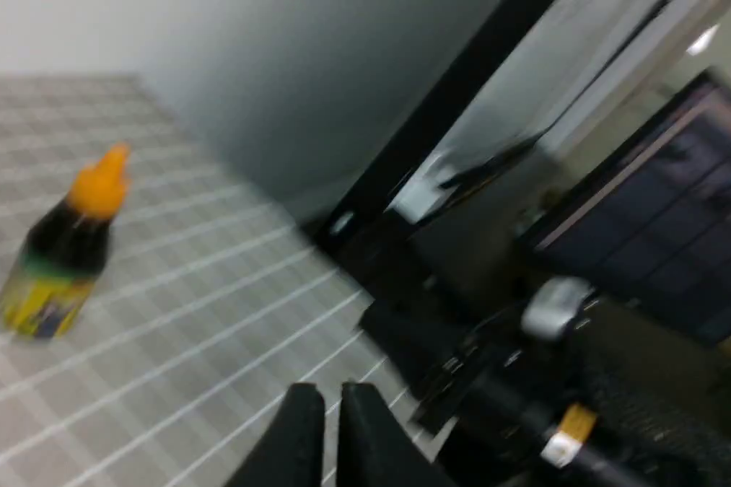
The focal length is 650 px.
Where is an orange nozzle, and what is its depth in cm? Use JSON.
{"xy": [99, 190], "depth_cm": 42.8}
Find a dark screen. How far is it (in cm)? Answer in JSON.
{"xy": [671, 216], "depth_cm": 109.2}
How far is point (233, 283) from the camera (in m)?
0.663
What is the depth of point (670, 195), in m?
1.069
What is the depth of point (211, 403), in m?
0.538
